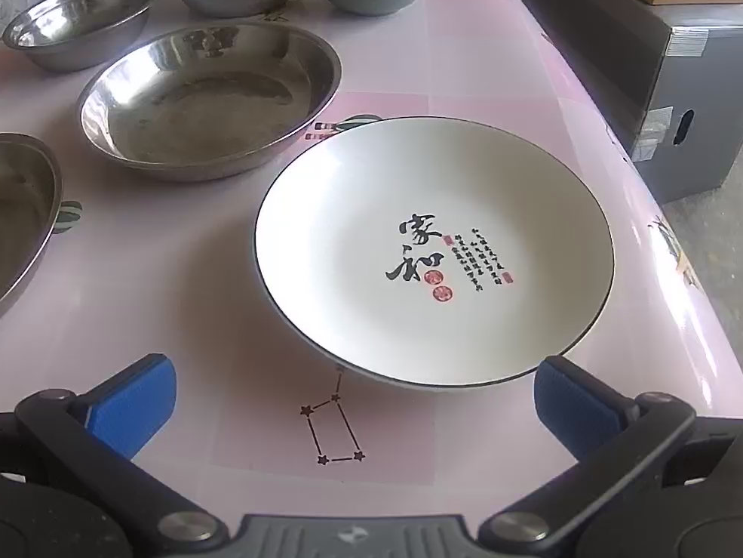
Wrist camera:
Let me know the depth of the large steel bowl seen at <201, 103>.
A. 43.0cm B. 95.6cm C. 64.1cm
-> A
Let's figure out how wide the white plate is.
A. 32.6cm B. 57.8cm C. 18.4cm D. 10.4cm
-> C
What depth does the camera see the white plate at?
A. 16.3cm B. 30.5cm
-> B
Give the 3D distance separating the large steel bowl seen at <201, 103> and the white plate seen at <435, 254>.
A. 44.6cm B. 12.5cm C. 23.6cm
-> C
